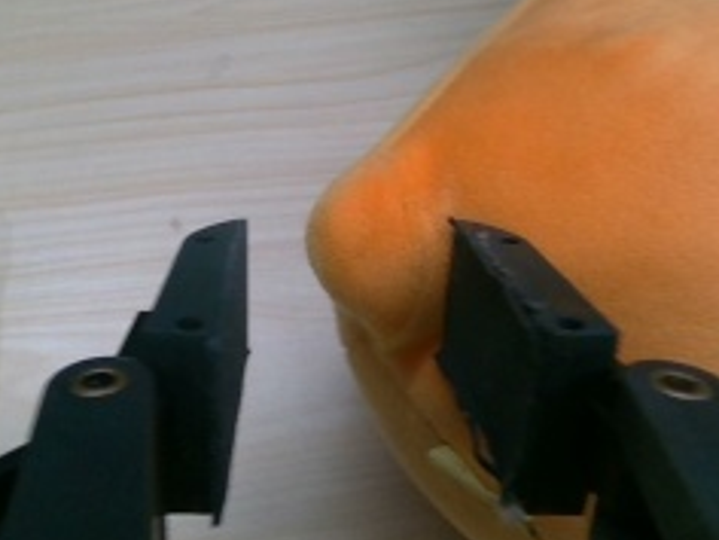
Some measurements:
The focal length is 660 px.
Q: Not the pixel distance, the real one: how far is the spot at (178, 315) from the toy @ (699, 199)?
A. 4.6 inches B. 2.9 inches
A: B. 2.9 inches
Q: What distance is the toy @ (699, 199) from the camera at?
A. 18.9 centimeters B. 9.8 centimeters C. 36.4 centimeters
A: B. 9.8 centimeters
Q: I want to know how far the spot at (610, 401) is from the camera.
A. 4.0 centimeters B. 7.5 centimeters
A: B. 7.5 centimeters
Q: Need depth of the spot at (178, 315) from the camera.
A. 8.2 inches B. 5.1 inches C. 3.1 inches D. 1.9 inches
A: C. 3.1 inches
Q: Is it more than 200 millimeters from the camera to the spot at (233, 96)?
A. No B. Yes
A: B. Yes
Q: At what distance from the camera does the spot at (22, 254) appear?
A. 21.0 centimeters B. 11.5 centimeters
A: A. 21.0 centimeters
